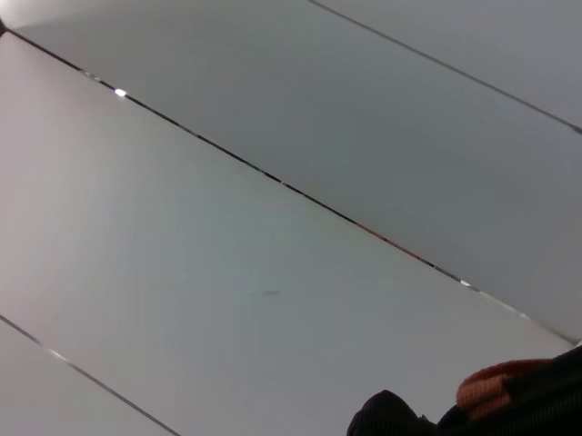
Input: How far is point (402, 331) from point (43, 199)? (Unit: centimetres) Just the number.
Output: 61.1
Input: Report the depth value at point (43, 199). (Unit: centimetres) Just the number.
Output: 90.6
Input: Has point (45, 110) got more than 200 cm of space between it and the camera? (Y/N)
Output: N
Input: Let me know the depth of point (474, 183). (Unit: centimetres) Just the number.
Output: 63.6
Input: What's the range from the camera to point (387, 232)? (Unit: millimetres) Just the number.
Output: 856
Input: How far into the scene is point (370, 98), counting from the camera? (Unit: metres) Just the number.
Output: 0.614
